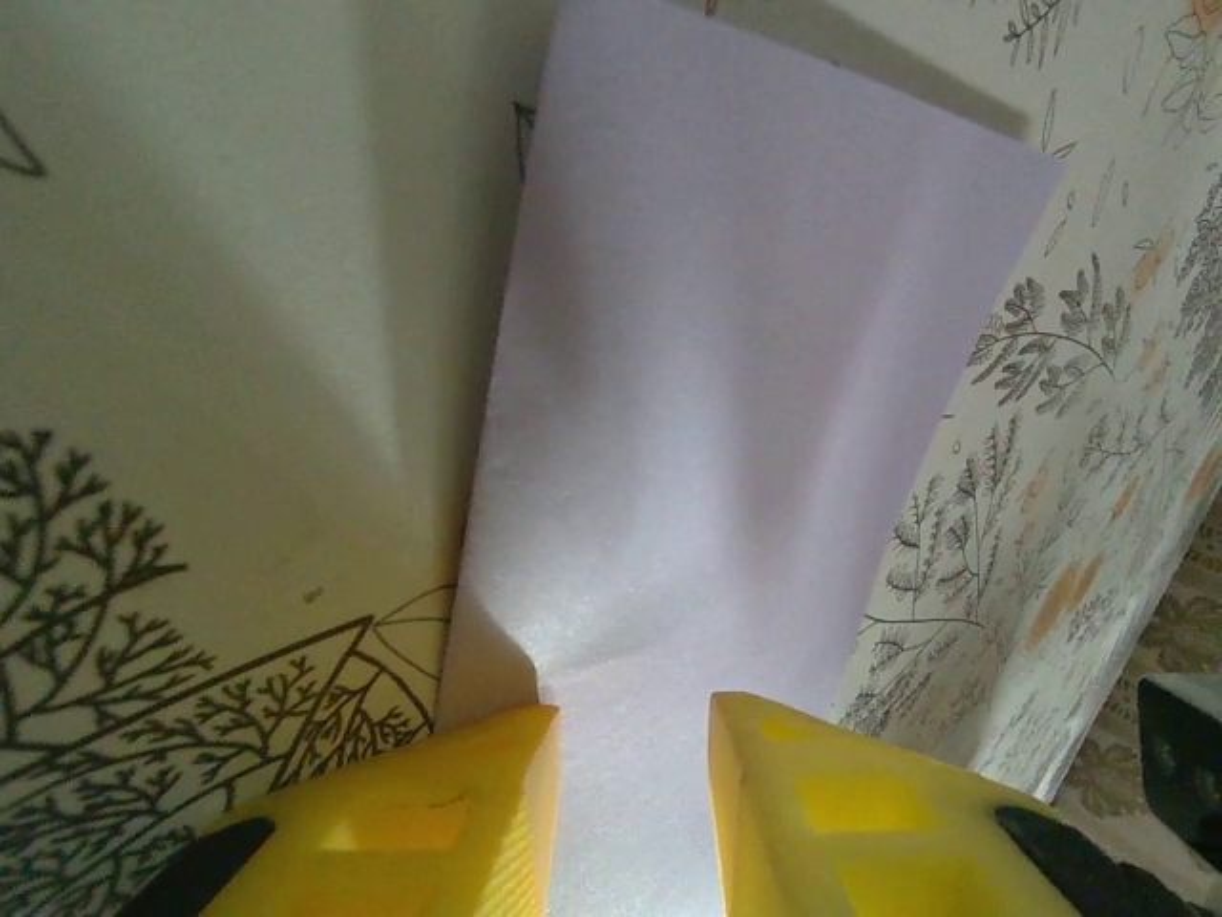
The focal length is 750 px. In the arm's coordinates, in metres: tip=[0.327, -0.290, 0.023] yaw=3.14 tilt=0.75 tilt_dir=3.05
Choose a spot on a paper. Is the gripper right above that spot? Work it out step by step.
Paper: pixel (766, 249)
Spot straight below the gripper: (598, 703)
Error right in the image ≈ 0.025 m
Error up in the image ≈ 0.056 m
Image right, in the arm's axes = (cos(yaw), sin(yaw)) = (cos(3.14), sin(3.14)) = (-1.000, 0.002)
Image up, in the arm's axes = (-sin(yaw), cos(yaw)) = (-0.002, -1.000)
Move = error right × image right + error up × image up = 0.025 × (-1.000, 0.002) + 0.056 × (-0.002, -1.000) = (-0.025, -0.056) m
Goal = tip + move = (0.327, -0.290) + (-0.025, -0.056) = (0.302, -0.346) m
Length of the move = √((-0.025)² + (-0.056)²) = 0.061 m
Lined up (within 0.02 m)? 0.061 ≥ 0.02, so no
